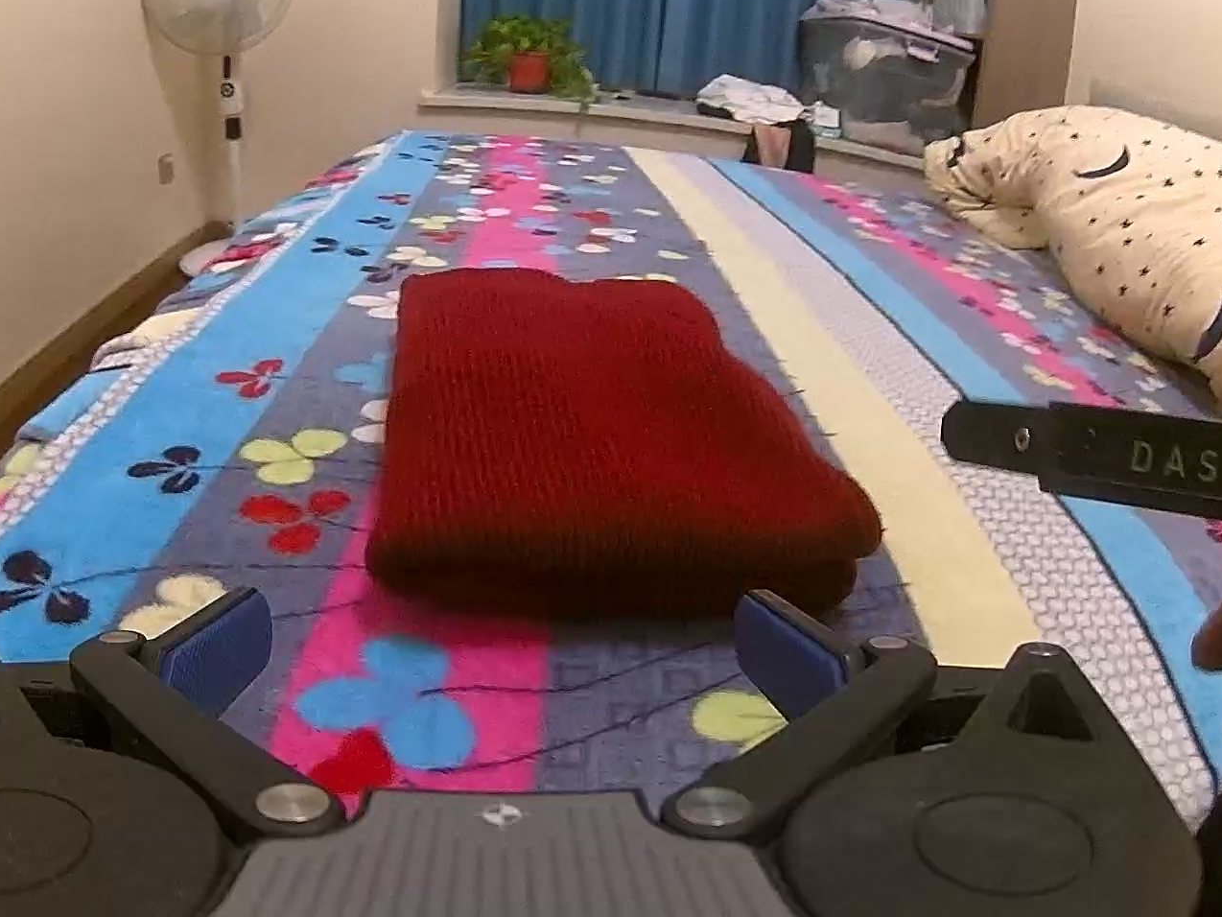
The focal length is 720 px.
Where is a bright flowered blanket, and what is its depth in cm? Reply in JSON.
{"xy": [216, 450], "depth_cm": 44.5}
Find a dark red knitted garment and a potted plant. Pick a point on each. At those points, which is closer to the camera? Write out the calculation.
Dark red knitted garment: pixel (583, 454), depth ≈ 34.4 cm
Potted plant: pixel (519, 52), depth ≈ 217.6 cm
Compare the depths: 34.4 < 217.6
Answer: dark red knitted garment
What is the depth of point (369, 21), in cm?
194.4
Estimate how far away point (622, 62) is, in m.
2.536
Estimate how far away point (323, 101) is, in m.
2.057
